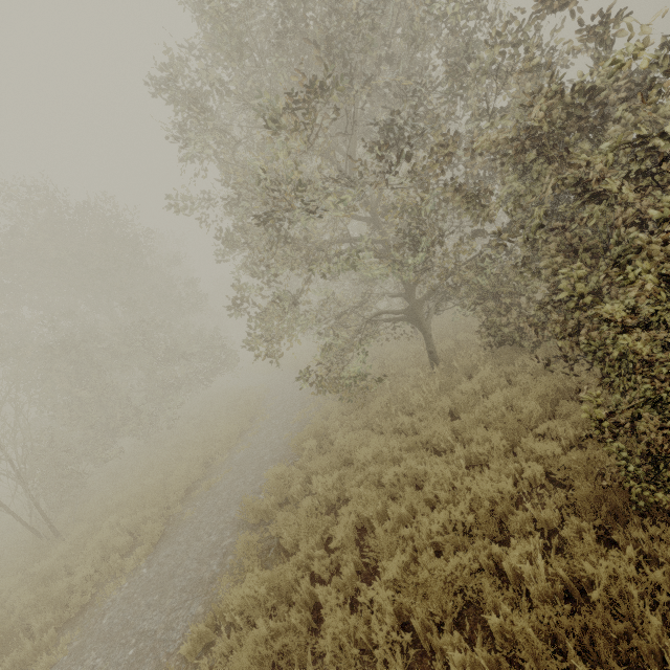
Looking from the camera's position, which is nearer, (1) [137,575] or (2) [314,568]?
(2) [314,568]

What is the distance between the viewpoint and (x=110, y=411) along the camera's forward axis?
16.2m

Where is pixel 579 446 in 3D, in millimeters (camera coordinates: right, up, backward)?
(4085, -1863, -5598)

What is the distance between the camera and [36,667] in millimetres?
5961

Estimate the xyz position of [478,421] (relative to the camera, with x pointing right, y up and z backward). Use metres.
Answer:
(3.18, -1.91, -7.39)

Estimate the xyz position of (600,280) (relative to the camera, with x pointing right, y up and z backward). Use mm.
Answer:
(3243, 672, -4094)

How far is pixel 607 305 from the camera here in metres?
2.75

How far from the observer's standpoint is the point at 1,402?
10891 mm

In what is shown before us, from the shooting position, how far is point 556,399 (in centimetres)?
679

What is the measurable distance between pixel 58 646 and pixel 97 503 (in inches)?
282

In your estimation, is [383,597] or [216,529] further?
[216,529]

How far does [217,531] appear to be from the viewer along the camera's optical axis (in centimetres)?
781

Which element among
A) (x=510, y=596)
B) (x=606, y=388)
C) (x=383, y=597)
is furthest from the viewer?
(x=606, y=388)

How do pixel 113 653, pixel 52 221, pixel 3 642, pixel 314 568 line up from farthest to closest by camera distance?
1. pixel 52 221
2. pixel 3 642
3. pixel 113 653
4. pixel 314 568

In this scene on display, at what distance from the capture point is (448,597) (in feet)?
12.1

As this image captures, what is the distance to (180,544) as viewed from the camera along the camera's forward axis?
26.0 ft

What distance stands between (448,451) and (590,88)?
5784 mm

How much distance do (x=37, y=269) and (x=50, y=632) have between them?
726 inches

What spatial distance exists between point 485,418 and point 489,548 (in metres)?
3.09

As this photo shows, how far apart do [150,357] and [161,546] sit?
11.5m

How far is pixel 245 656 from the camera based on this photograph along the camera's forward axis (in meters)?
3.81

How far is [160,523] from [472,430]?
8123 mm

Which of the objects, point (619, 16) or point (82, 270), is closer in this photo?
point (619, 16)
